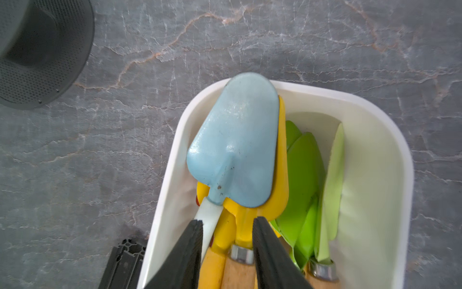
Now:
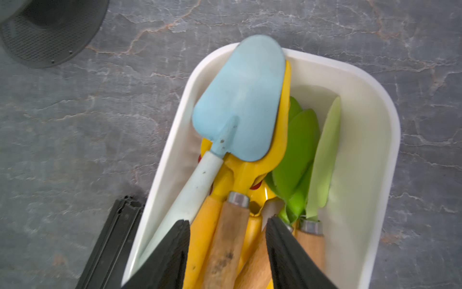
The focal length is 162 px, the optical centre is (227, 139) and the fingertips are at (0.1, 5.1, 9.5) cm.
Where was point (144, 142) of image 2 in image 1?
[140, 180]
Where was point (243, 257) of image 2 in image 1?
out of view
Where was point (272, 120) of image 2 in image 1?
[270, 161]
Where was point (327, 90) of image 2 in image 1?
[327, 116]
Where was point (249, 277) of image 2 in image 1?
out of view
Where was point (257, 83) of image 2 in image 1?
[251, 123]
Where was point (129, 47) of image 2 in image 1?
[117, 81]
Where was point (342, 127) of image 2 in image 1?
[346, 152]
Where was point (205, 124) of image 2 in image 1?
[201, 167]
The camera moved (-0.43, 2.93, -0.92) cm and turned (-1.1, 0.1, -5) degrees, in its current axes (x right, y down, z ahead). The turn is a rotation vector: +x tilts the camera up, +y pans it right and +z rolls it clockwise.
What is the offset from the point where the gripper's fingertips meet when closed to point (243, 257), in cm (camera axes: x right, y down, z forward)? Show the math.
In image 1: out of view, so can't triangulate
Depth ≈ 13.6 cm
Right of the camera ≈ 1.4 cm
Down from the camera ≈ 9.2 cm
Offset = (right, down, depth) - fingertips = (1.4, 9.2, 13.6) - (0.1, 5.1, 9.5) = (1.3, 4.1, 4.1) cm
If I closed now, would that point be between the fingertips? no
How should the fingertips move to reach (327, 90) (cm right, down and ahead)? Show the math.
In image 1: (327, 116)
Lens distortion: small
With the camera's turn undone = (327, 116) rotated by (1.1, -0.1, 5) degrees = (329, 122)
Parallax in y = 122 - 90 = 32 px
Pixels from centre = 122 - 139 = -17 px
Depth = (focal length · move down - pixels from centre · move ahead) / parallax = (162 · 2.93 - (-17) · (-0.92)) / 32 = (474.66 - 15.64) / 32 = 459.02 / 32 = 14.3 cm
Right of the camera ≈ 8.9 cm
Down from the camera ≈ -4.0 cm
Offset = (right, down, depth) - fingertips = (8.9, -4.0, 14.3) - (0.1, 5.1, 9.5) = (8.8, -9.1, 4.8) cm
If I closed now, would that point be between the fingertips? no
